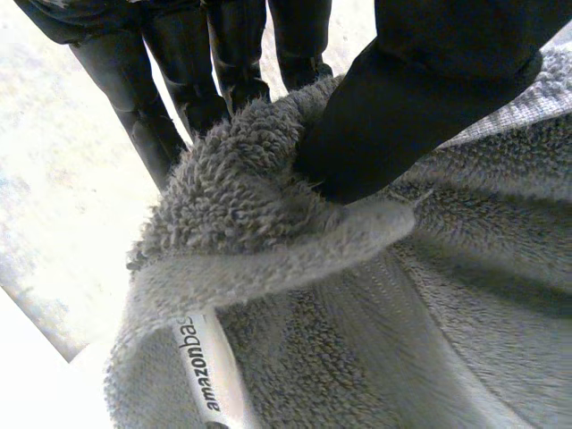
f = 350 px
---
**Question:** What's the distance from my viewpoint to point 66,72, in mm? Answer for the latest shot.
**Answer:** 548 mm

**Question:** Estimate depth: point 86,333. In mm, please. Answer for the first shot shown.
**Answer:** 608 mm

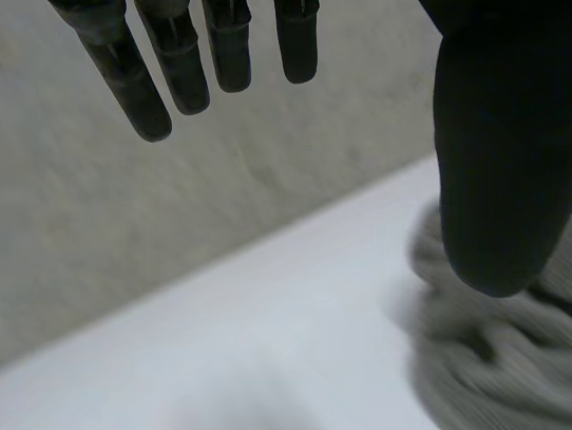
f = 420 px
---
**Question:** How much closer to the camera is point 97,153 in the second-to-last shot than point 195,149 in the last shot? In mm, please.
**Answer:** 114 mm

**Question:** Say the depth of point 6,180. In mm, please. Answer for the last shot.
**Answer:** 597 mm

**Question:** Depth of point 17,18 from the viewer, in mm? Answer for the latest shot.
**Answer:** 561 mm

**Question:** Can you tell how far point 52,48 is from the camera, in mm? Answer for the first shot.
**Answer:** 538 mm

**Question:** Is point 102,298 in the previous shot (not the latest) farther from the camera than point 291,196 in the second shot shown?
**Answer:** no

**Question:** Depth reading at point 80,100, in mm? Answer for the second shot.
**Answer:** 611 mm

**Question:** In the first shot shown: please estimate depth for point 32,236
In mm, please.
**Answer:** 566 mm

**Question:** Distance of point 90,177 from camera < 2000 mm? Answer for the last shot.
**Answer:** yes

